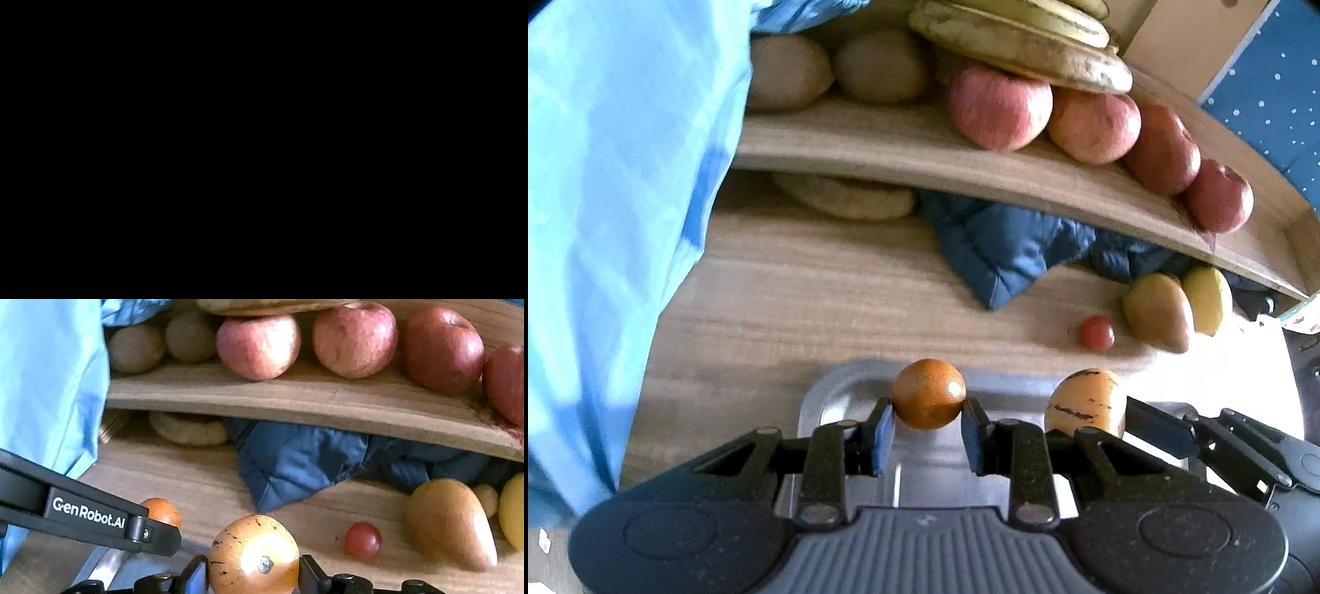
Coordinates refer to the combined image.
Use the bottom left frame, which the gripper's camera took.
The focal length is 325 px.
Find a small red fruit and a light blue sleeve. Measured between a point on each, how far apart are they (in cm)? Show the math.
Small red fruit: at (363, 540), depth ≈ 19.8 cm
Light blue sleeve: at (13, 339), depth ≈ 20.8 cm
Difference in the image plane ≈ 33.1 cm
Depth difference = 20.8 − 19.8 = 1.0 cm
Distance = √(difference in the image plane² + depth difference²) = √(33.1² + 1.0²) = 33.1 cm
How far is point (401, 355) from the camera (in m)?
0.214
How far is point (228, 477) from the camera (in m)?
0.276
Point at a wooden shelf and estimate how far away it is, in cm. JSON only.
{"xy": [336, 403], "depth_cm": 21.7}
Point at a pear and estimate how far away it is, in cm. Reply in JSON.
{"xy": [448, 524], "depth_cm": 17.0}
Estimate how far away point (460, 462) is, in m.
0.206
